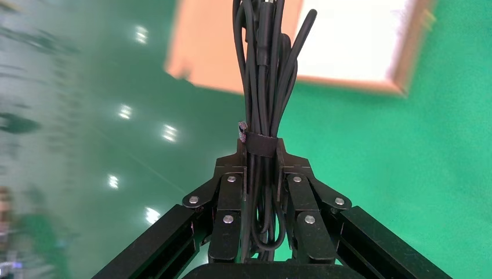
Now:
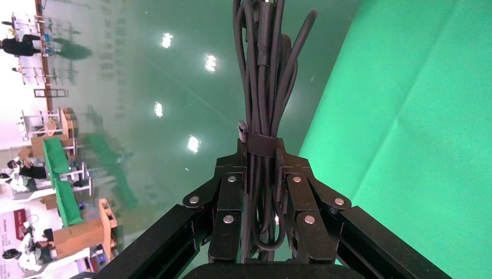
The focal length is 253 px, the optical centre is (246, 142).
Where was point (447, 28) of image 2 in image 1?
[308, 112]
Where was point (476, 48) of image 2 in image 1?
[328, 127]
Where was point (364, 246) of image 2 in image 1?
on the gripper
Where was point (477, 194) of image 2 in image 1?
hidden
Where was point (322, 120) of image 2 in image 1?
hidden
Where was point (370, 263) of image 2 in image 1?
on the gripper
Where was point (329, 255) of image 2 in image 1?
on the gripper
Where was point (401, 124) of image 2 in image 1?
hidden
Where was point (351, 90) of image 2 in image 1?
hidden
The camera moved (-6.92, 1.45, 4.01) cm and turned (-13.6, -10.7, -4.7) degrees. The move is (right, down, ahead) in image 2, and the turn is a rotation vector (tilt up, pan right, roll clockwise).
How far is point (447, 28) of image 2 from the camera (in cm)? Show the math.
Same point in image 1: (308, 112)
Lens distortion: small
Without the rotation = (308, 112) rotated by (13.6, 10.7, 4.7) degrees = (372, 52)
Shift in x = 372 - 447 = -75 px
Pixels from centre = 372 - 246 = 126 px
Depth = (focal length × move right - pixels from centre × move ahead) / shift = (253 × (-6.92) - 126 × 4.01) / (-75) = (-1750.76 - 505.26) / (-75) = -2256.02 / (-75) = 30.1 cm
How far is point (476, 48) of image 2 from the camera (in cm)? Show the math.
Same point in image 1: (328, 127)
Lens distortion: small
Without the rotation = (328, 127) rotated by (13.6, 10.7, 4.7) degrees = (393, 70)
Shift in x = 393 - 476 = -83 px
Pixels from centre = 393 - 246 = 147 px
Depth = (focal length × move right - pixels from centre × move ahead) / shift = (253 × (-6.92) - 147 × 4.01) / (-83) = (-1750.76 - 589.47) / (-83) = -2340.23 / (-83) = 28.2 cm
